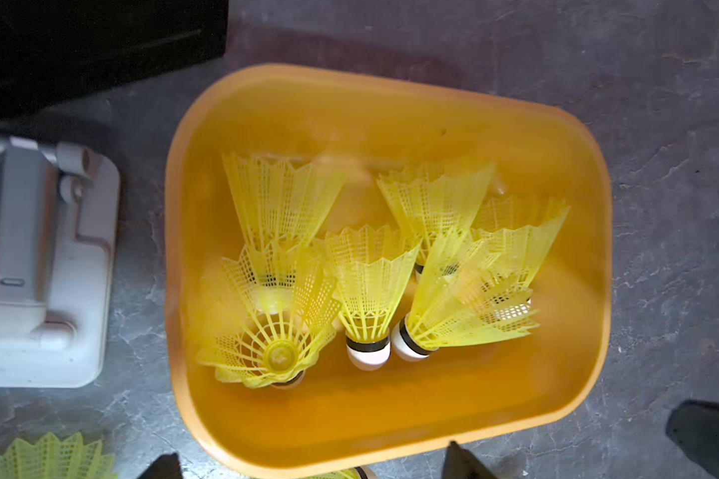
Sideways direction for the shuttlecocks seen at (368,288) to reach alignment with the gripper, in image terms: left.
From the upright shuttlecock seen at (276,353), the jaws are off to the right as seen in the photo.
